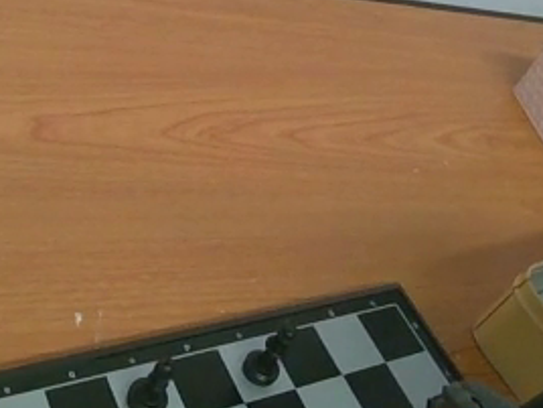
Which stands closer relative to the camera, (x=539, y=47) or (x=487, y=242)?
(x=487, y=242)

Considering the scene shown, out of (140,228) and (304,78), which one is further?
(304,78)

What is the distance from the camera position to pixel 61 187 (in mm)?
465

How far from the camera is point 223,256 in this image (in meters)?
0.482

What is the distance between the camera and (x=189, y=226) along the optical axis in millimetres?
487

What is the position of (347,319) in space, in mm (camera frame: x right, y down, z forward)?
(42, 65, 466)

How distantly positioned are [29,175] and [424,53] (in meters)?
0.423

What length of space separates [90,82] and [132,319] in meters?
0.192

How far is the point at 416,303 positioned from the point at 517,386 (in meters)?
0.074

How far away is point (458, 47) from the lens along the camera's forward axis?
2.578ft

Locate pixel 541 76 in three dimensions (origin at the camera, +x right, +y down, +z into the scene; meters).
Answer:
(0.237, -0.114, 0.730)

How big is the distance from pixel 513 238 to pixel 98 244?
31.8cm

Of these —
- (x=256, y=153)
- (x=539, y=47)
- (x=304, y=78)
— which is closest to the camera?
(x=256, y=153)

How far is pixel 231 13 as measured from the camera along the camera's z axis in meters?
0.671

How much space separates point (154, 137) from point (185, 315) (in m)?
0.141

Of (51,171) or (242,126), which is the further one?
(242,126)

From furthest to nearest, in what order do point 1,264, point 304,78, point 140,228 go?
point 304,78 > point 140,228 > point 1,264

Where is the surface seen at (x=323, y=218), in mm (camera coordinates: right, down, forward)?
(33, 9, 542)

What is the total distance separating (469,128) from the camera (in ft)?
2.260

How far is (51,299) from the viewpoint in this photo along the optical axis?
412 mm

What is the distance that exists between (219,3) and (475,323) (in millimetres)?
333

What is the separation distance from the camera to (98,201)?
46.9cm

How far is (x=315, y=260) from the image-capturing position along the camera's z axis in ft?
1.680
